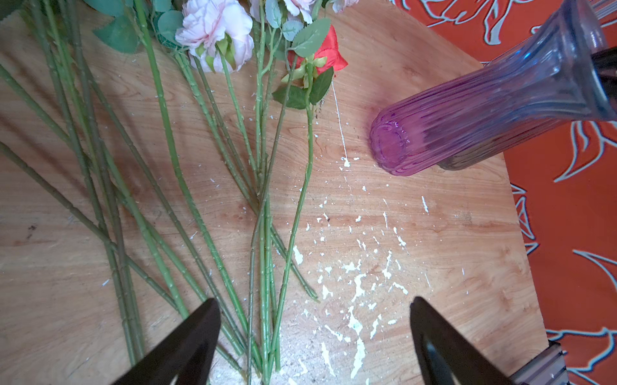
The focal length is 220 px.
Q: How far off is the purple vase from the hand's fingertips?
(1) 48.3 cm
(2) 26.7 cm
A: 2
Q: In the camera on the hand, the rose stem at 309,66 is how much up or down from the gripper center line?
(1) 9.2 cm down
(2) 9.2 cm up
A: 2
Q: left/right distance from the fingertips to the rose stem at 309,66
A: 0.3 cm to the left.
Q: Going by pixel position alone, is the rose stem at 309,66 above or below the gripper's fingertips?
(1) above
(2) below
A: 1
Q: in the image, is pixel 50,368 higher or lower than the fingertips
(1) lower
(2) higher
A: 1
